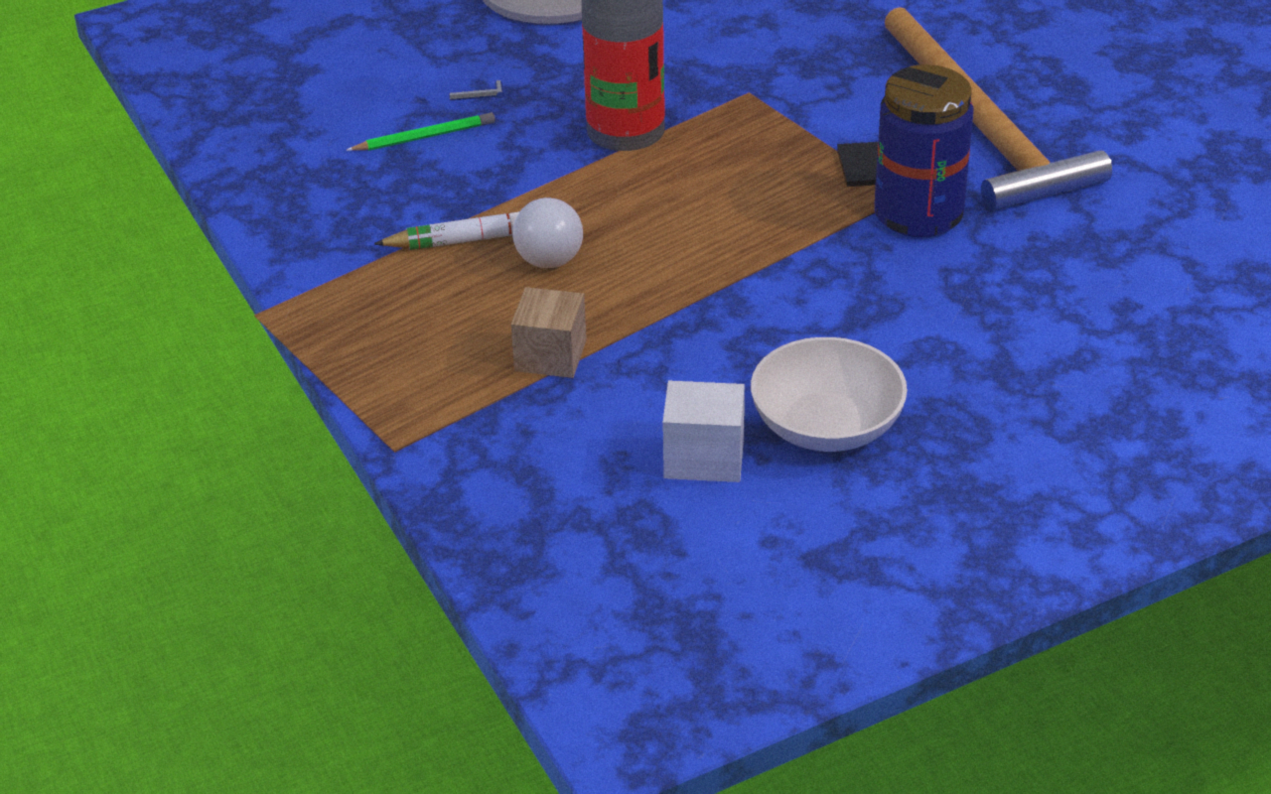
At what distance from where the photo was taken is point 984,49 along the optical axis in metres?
2.025

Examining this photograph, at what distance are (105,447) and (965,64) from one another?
115.6 cm

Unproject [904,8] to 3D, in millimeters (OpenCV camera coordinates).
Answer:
(250, -361, 2037)

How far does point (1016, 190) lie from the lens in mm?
1820

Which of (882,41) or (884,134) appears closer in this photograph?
(884,134)

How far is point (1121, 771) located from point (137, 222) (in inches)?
58.97

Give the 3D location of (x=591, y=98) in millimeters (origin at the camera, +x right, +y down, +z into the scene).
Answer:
(-38, -257, 1891)

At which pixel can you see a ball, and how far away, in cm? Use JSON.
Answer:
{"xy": [547, 232], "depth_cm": 174.4}

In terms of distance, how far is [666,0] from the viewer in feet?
6.898

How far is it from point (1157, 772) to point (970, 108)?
2.584 ft

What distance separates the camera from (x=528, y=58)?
202.9 cm

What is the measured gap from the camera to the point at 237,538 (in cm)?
246.8

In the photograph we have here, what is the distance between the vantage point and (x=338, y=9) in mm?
2103

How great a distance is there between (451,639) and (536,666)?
90.0cm

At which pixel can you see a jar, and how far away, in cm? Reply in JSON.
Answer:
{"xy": [923, 150], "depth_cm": 174.1}

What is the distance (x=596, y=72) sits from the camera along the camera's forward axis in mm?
1867

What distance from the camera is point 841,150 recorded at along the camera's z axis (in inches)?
74.50

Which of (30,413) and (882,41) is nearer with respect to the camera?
(882,41)

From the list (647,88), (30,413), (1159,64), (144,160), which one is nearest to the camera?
(647,88)
